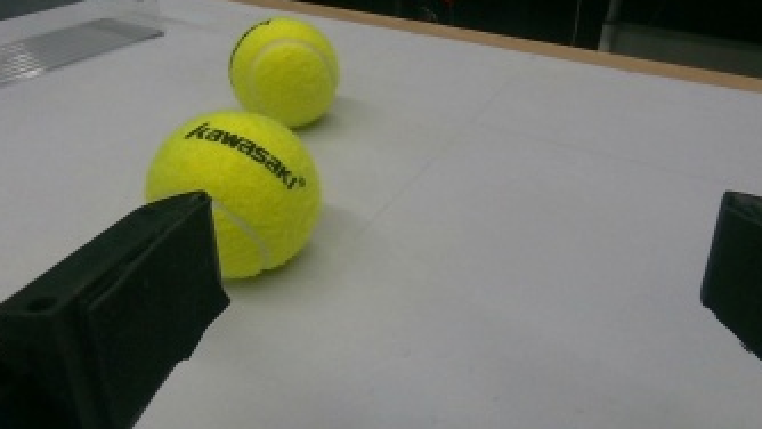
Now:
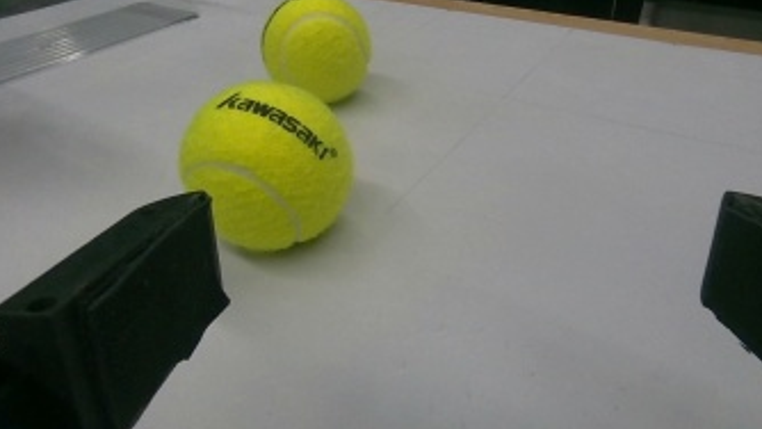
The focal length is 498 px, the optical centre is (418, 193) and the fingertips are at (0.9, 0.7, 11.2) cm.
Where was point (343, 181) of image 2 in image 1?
[311, 209]
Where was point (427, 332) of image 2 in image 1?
[397, 356]
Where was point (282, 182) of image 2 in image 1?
[250, 212]
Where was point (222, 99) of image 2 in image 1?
[190, 129]
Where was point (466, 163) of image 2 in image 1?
[433, 187]
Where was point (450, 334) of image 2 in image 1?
[420, 358]
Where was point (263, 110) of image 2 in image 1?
[232, 141]
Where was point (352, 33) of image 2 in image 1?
[320, 59]
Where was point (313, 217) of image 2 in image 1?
[281, 246]
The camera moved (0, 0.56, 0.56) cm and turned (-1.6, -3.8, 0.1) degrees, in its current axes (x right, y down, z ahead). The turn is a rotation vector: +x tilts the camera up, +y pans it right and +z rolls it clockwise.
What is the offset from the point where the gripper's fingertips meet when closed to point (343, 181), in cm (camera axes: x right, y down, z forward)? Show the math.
Same point in image 1: (311, 209)
Lens distortion: small
Corrected for the turn = (311, 209) rotated by (1.6, 3.8, -0.1) degrees = (345, 195)
Parallax in y = 195 - 181 = 14 px
Pixels from centre = 195 - 193 = 2 px
Depth = (focal length * move down - pixels from centre * move ahead) / parallax = (498 * 0.56 - 2 * 0.56) / 14 = (278.88 - 1.12) / 14 = 277.76 / 14 = 19.8 cm
Right of the camera = (x - centre x) * depth / focal length = (343 - 418) * 19.8 / 498 = -3.0 cm
Down from the camera = (y - centre y) * depth / focal length = (181 - 193) * 19.8 / 498 = -0.5 cm
Offset = (right, down, depth) - fingertips = (-3.0, -0.5, 19.8) - (0.9, 0.7, 11.2) = (-3.9, -1.2, 8.6) cm
Between the fingers? no
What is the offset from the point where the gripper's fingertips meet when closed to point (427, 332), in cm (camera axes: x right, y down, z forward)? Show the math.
Same point in image 1: (397, 356)
Lens distortion: small
Corrected for the turn = (397, 356) rotated by (1.6, 3.8, -0.1) degrees = (430, 341)
Parallax in y = 341 - 332 = 9 px, too small to triangulate
Depth by eye: about 17.4 cm
Right of the camera = (x - centre x) * depth / focal length = (427 - 418) * 17.4 / 498 = 0.3 cm
Down from the camera = (y - centre y) * depth / focal length = (332 - 193) * 17.4 / 498 = 4.9 cm
Offset = (right, down, depth) - fingertips = (0.3, 4.9, 17.4) - (0.9, 0.7, 11.2) = (-0.6, 4.2, 6.2) cm
Between the fingers? no
